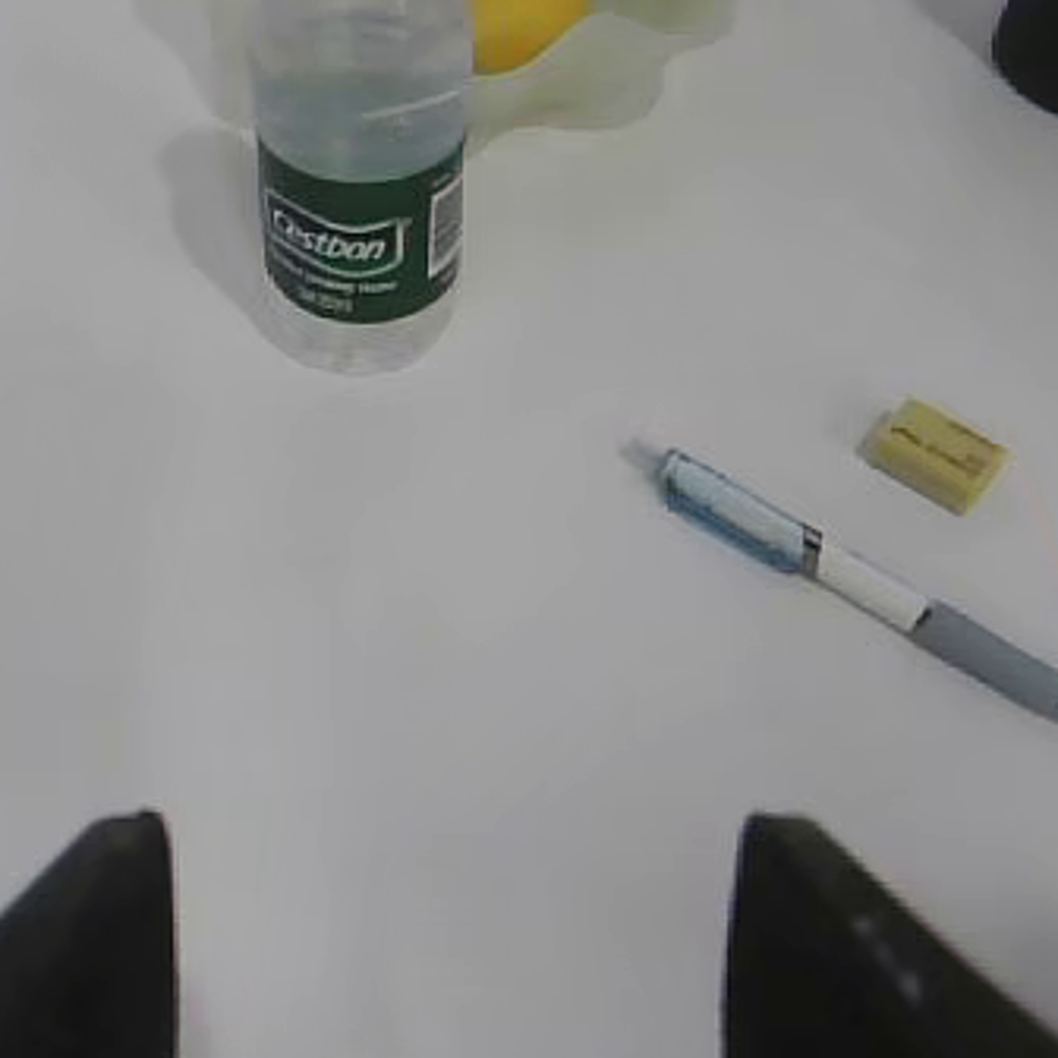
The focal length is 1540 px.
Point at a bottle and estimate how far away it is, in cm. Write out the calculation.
Position in the image: (360, 33)
Endpoints: (253, 94), (464, 94)
Size in pixels = 464 - 253 = 211 px
Real size ≈ 5.5 cm
Distance = focal length × real size / size in pixels = 1540 × 5.5 / 211 = 40.1 cm
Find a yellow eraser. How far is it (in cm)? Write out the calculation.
Position in the image: (949, 461)
Endpoints: (879, 423), (986, 484)
Size in pixels = √((986 - 879)² + (484 - 423)²) = 123 px
Real size ≈ 3.4 cm
Distance = focal length × real size / size in pixels = 1540 × 3.4 / 123 = 42.6 cm
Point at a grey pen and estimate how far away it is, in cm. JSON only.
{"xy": [697, 489], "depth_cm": 44.0}
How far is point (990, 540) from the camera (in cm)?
43.9
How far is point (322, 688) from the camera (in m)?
0.40
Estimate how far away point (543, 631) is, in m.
0.42
